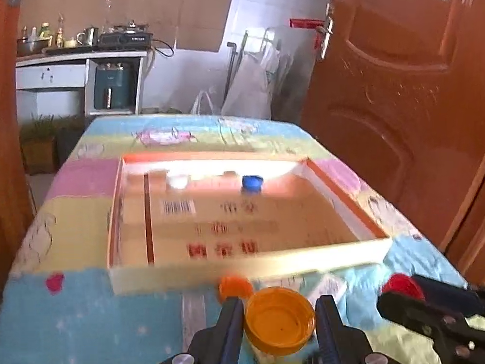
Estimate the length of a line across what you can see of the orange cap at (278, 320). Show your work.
True size ≈ 3.0 cm
Edge pixels: (263, 288), (294, 353)
Size in the image = √((294 − 263)² + (353 − 288)²) = 72 px
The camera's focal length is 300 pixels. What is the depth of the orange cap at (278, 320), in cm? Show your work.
Distance = focal length × true size / size in the image = 300 × 3.0 / 72 = 12.5 cm
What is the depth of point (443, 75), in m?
0.60
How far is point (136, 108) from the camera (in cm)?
149.9
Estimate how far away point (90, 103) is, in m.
1.39
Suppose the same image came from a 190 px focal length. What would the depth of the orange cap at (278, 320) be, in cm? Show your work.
Distance = focal length × true size / size in the image = 190 × 3.0 / 72 = 7.9 cm
